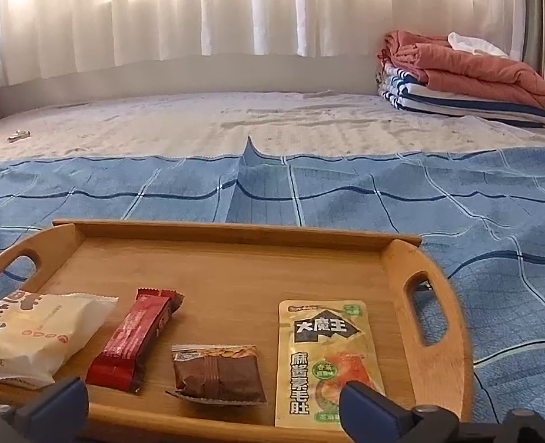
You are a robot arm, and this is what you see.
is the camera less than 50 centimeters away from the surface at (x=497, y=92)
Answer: no
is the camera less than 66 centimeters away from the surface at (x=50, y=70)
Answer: no
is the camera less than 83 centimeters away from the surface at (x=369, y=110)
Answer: no
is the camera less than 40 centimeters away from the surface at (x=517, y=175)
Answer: no
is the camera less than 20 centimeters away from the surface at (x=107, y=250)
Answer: no
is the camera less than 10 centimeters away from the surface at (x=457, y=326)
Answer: no
